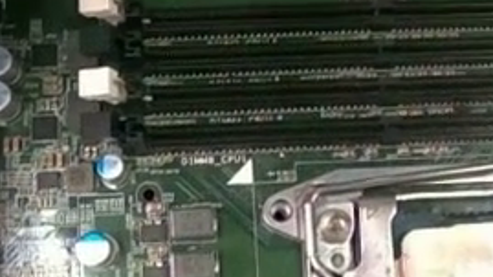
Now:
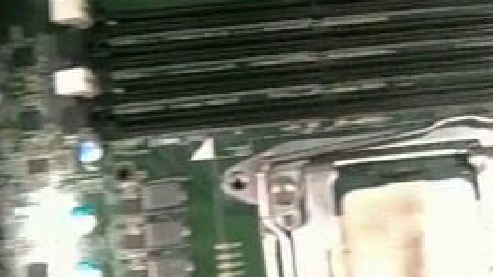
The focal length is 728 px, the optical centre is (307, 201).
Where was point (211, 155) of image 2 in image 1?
[250, 179]
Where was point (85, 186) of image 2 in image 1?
[102, 206]
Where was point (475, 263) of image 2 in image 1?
out of view
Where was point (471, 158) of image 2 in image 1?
out of view
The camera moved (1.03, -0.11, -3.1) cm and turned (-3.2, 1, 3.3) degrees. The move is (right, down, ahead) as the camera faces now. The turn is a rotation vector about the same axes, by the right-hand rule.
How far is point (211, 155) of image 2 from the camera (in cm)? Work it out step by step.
Same point in image 1: (250, 179)
Lens distortion: small
Without the rotation = (250, 179) rotated by (3.2, -1, -3.3) degrees = (235, 142)
Parallax in x = 235 - 211 = 24 px
Pixels from centre = 235 - 307 = -72 px
Depth = (focal length * move right - pixels from centre * move ahead) / parallax = (728 * 1.03 - (-72) * (-3.1)) / 24 = (749.84 - 223.2) / 24 = 526.64 / 24 = 21.9 cm
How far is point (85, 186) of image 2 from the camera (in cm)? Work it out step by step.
Same point in image 1: (102, 206)
Lens distortion: small
Without the rotation = (102, 206) rotated by (3.2, -1, -3.3) degrees = (88, 177)
Parallax in y = 177 - 186 = -9 px, too small to triangulate
Depth ≈ 21.1 cm
